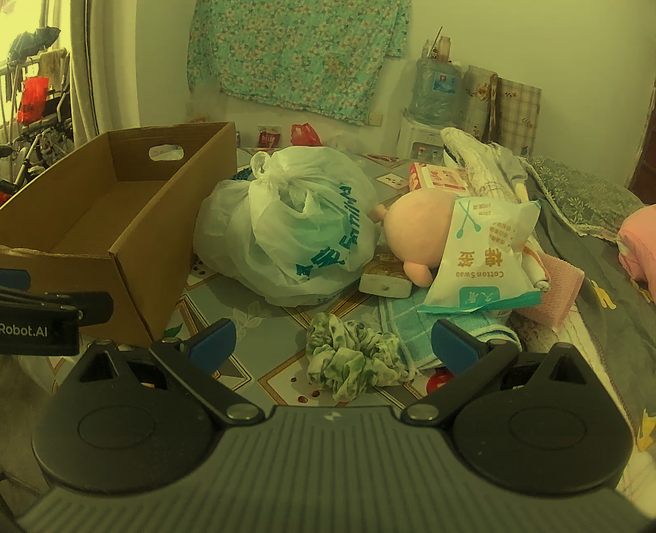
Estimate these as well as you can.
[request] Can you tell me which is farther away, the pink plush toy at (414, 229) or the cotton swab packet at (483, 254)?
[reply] It would be the pink plush toy.
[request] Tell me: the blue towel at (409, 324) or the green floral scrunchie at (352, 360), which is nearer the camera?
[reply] The green floral scrunchie is the nearer one.
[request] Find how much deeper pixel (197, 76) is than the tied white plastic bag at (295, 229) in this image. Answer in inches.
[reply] About 55 inches further away.
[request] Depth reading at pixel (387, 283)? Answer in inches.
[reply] 12 inches or so.
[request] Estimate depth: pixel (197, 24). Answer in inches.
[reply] Roughly 56 inches from the viewpoint.
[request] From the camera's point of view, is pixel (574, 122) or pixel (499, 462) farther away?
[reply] Pixel (574, 122) is further away.
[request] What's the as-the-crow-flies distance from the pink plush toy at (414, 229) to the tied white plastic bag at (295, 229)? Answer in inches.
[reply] 5 inches or so.
